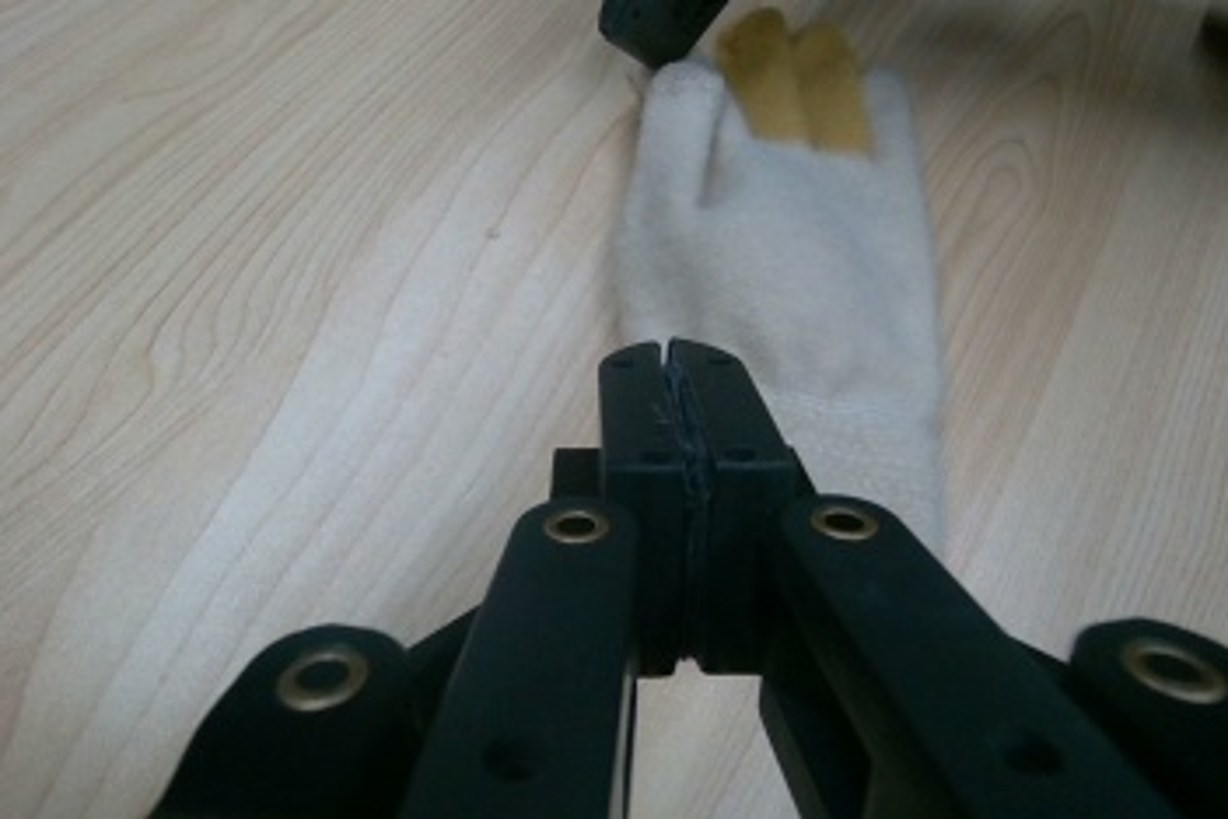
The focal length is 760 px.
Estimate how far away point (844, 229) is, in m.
0.198
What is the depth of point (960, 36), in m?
0.268
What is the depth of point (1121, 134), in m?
0.252
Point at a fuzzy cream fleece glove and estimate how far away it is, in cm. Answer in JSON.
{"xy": [774, 267], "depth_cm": 18.3}
